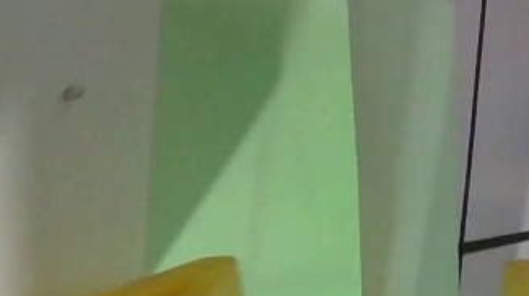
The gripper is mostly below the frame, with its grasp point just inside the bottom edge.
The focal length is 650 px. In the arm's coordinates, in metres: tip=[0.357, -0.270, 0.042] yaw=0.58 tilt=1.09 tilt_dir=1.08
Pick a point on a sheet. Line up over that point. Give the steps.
Sheet: at (264, 199)
Spot straight below the gripper: (208, 254)
Offset right in the picture ≈ 0.015 m
Offset up in the picture ≈ 0.007 m
Picture right, in the arm's axes = (cos(yaw), sin(yaw)) = (cos(0.58), sin(0.58)) = (0.836, 0.548)
Picture up, in the arm's axes = (-sin(yaw), cos(yaw)) = (-0.548, 0.836)
Move = offset right × picture right + offset up × picture up = 0.015 × (0.836, 0.548) + 0.007 × (-0.548, 0.836) = (0.009, 0.014) m
Goal = tip + move = (0.357, -0.270) + (0.009, 0.014) = (0.366, -0.256) m
Length of the move = √(0.009² + 0.014²) = 0.017 m
Lined up to begin with (within 0.02 m)? 0.017 < 0.02, so yes
